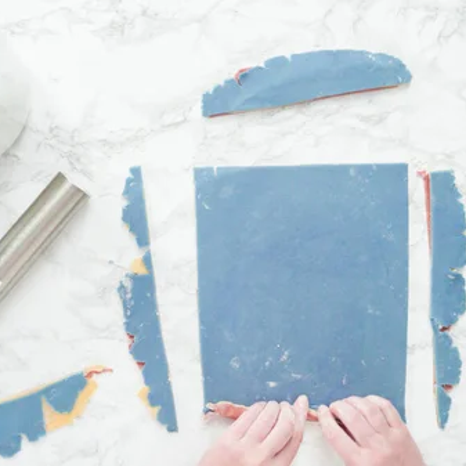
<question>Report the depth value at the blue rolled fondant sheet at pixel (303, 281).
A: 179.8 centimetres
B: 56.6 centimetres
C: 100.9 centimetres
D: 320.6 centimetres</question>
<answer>C</answer>
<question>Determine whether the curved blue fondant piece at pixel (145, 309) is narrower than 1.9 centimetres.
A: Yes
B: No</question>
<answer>B</answer>
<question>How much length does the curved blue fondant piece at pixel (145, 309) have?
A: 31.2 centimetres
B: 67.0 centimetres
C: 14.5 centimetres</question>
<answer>A</answer>
